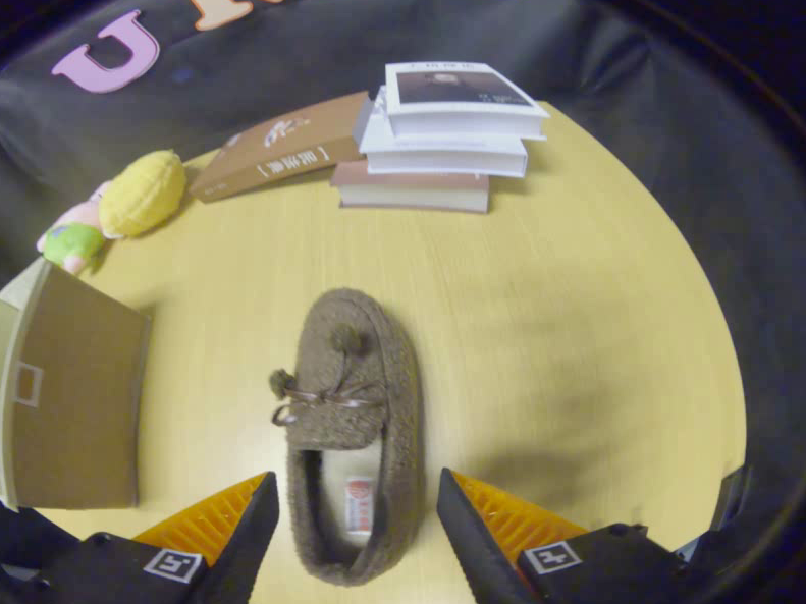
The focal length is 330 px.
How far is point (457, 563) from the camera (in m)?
0.195
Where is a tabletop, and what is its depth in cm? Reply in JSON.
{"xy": [567, 309], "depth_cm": 24.3}
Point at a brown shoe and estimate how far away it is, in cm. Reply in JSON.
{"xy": [357, 420], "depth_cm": 18.5}
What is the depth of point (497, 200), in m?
0.299
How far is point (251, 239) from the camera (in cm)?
37.2
